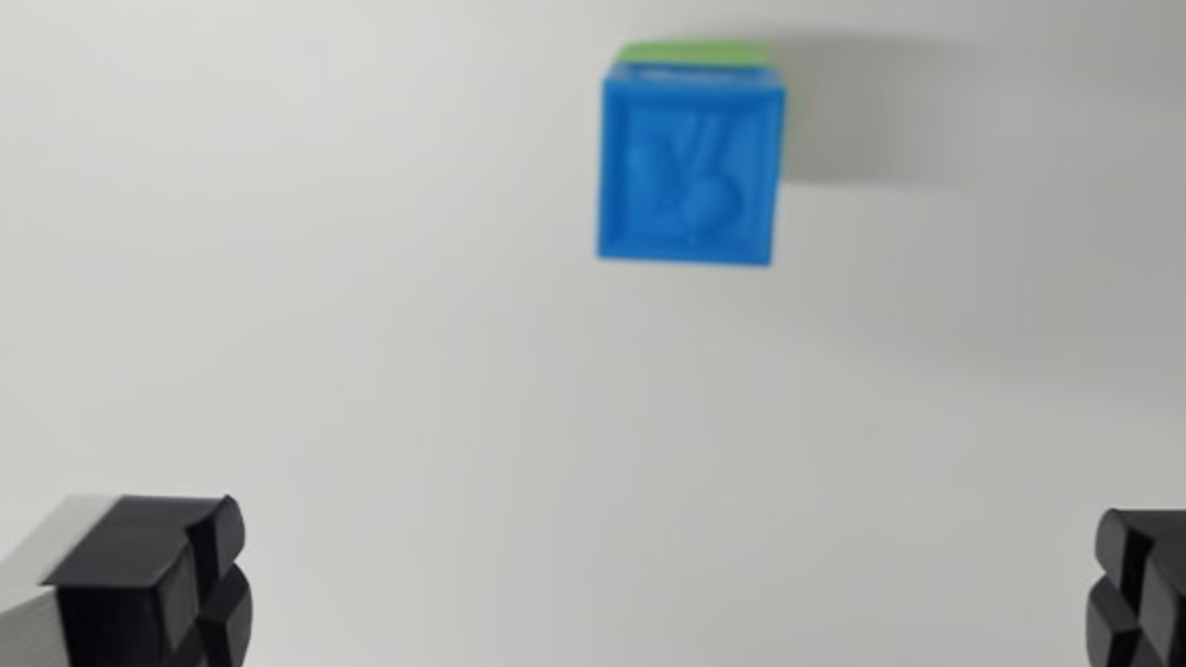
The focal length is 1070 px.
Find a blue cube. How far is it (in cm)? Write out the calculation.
Position in the image: (691, 131)
Edges: (601, 148), (780, 156)
Size in the image = √((780 - 601)² + (156 - 148)²) = 179 px
True size ≈ 5.3 cm
Distance = focal length × true size / size in the image = 1070 × 5.3 / 179 = 31.7 cm
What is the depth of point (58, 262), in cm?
43.4
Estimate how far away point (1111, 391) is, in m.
0.44
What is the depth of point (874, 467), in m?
0.45
